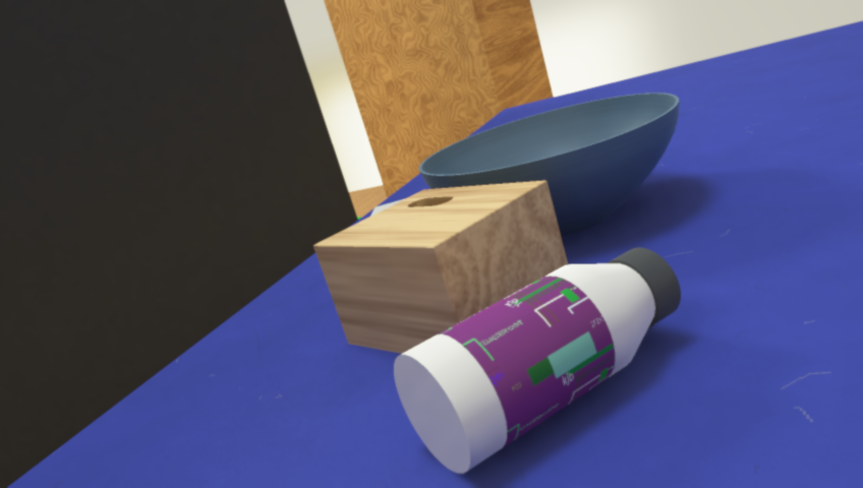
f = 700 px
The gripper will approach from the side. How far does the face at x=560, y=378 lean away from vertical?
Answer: Approx. 3°.
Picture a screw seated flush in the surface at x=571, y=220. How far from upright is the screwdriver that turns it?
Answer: Approx. 39°.
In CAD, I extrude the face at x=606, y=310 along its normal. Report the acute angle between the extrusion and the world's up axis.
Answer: Approx. 61°.
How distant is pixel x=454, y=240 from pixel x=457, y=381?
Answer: Approx. 0.094 m.
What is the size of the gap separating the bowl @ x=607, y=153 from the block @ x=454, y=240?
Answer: Approx. 0.010 m.
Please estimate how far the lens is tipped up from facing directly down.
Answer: Approx. 74°.
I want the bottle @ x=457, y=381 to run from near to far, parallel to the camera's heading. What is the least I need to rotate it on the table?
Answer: Approx. 63°.
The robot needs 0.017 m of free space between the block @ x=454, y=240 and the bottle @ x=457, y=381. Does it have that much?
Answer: Yes.
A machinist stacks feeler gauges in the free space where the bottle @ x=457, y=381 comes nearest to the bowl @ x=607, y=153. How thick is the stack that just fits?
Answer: Approx. 0.096 m.
